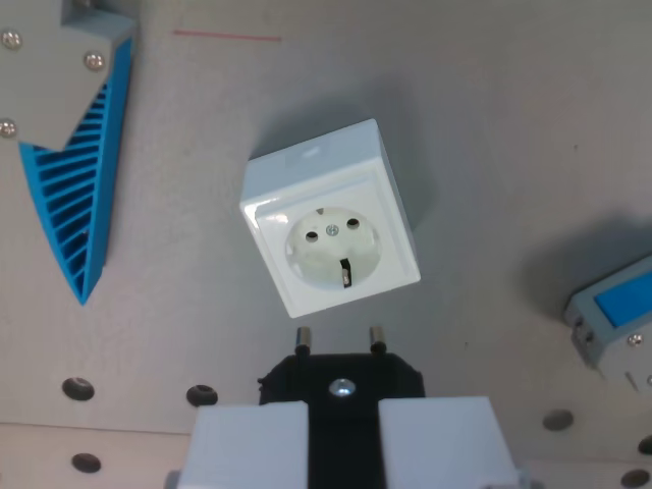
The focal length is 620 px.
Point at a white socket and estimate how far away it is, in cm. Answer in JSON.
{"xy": [322, 206], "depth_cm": 24.4}
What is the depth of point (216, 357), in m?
0.341
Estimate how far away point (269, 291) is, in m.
0.320
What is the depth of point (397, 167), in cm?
28.8
